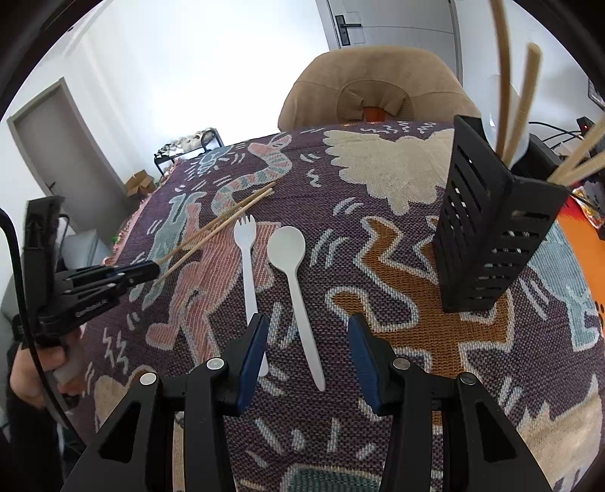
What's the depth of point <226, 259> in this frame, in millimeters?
239
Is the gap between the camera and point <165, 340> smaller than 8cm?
nope
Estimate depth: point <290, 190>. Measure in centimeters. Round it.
29
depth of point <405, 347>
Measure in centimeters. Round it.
15
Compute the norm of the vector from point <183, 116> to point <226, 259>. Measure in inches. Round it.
78
